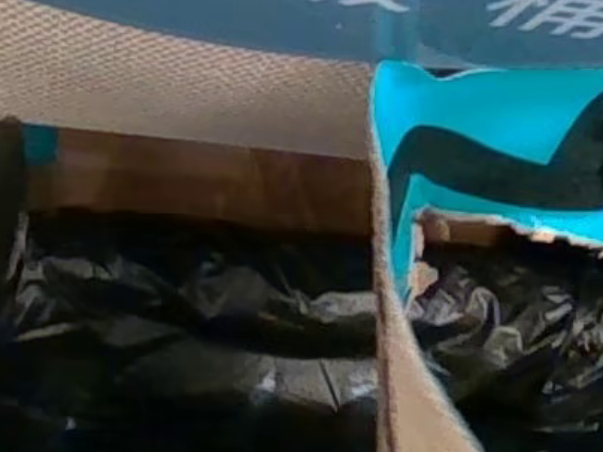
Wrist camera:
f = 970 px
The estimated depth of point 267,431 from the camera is twenty-five centimetres.
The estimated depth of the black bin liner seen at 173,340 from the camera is twenty-three centimetres.
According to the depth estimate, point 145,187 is twenty-five centimetres from the camera.
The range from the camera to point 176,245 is twenty-four centimetres.
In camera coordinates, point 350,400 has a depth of twenty-five centimetres.
